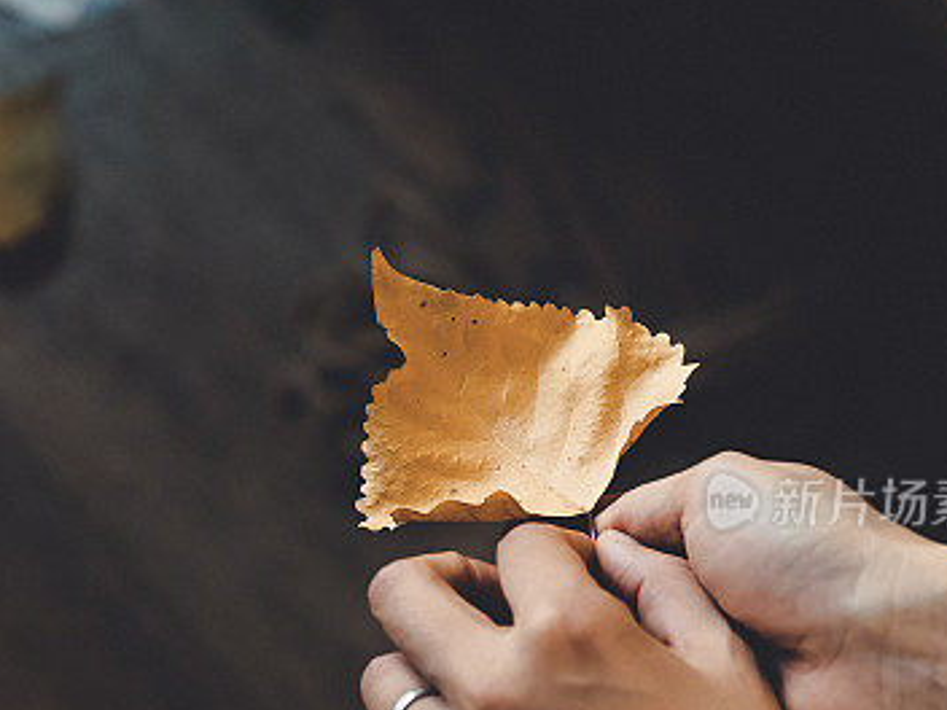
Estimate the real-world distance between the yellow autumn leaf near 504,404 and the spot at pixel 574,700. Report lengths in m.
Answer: 0.087
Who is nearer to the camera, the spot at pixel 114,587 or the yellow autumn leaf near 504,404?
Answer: yellow autumn leaf near 504,404
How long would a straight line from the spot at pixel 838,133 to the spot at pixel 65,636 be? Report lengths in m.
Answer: 0.570
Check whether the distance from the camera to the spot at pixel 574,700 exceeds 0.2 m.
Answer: Yes.
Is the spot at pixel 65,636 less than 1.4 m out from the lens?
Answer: Yes.
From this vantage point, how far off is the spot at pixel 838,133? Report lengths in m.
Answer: 0.993
